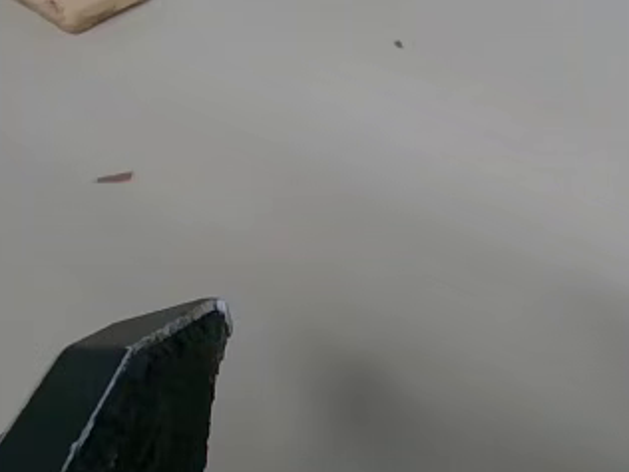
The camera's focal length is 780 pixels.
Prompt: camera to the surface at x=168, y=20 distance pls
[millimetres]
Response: ~210 millimetres

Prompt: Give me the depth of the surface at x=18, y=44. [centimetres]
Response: ~20 centimetres

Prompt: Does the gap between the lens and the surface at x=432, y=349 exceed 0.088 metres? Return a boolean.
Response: True

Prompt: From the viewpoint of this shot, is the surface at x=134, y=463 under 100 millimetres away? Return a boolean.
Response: True

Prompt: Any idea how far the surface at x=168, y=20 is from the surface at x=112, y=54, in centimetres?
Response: ~2 centimetres

